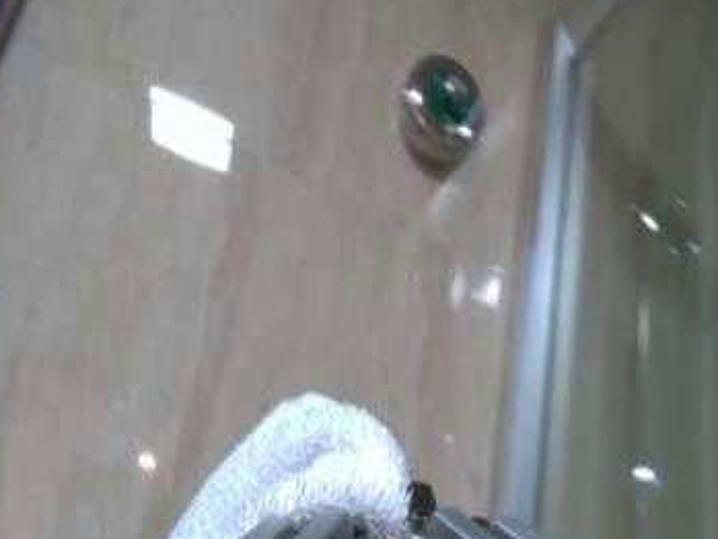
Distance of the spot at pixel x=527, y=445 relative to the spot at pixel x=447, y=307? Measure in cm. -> 11.9 cm.
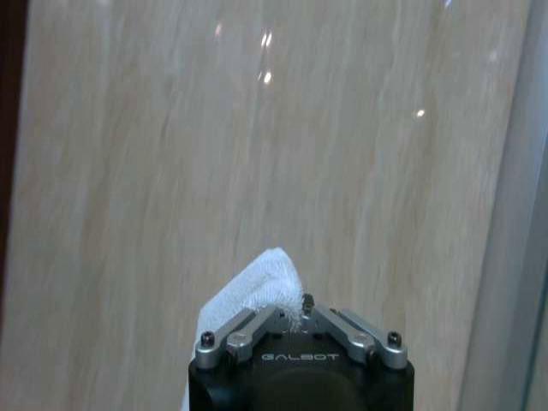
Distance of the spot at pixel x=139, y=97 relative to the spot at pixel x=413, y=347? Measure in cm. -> 33.5 cm.
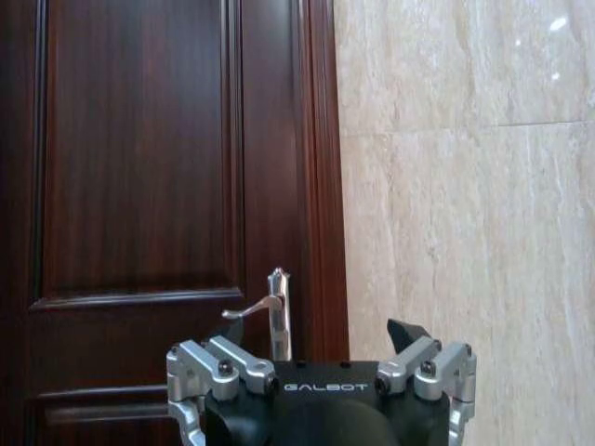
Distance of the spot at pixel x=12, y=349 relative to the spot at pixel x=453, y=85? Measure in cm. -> 90.6 cm.
